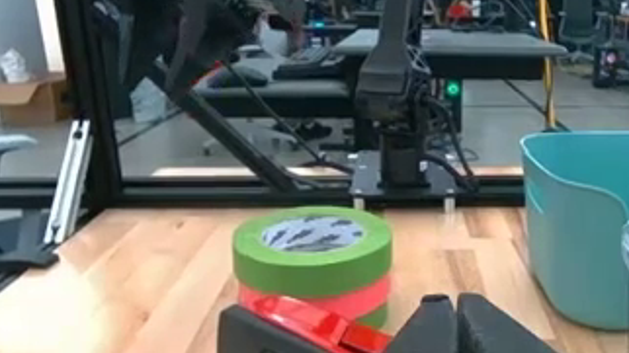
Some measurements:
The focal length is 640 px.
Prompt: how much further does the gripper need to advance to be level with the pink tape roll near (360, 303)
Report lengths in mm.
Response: About 320 mm.

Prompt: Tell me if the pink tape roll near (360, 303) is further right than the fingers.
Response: No.

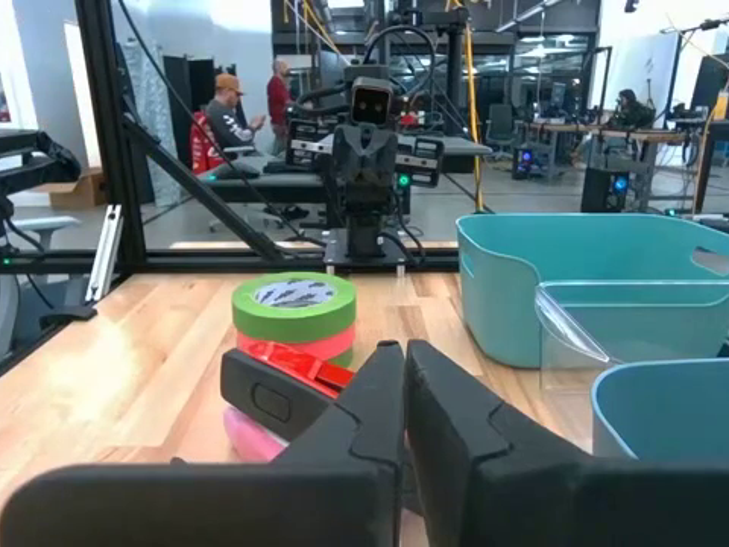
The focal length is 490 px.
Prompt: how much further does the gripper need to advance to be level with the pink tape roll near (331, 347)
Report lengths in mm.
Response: About 320 mm.

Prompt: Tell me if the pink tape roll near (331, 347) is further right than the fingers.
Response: No.

